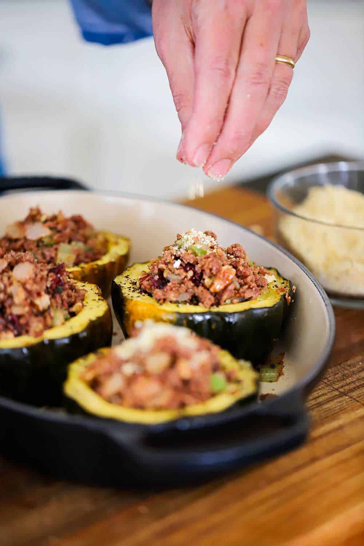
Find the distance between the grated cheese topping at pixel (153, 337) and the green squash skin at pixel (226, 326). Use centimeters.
About 10.3 cm, straight-line.
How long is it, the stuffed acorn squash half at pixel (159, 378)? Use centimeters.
11.3 cm, roughly.
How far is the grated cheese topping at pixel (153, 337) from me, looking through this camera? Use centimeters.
51.4 cm or so.
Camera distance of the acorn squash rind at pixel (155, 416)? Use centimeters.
47.6 cm, roughly.
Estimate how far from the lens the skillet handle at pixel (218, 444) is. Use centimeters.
It's 45.5 cm away.
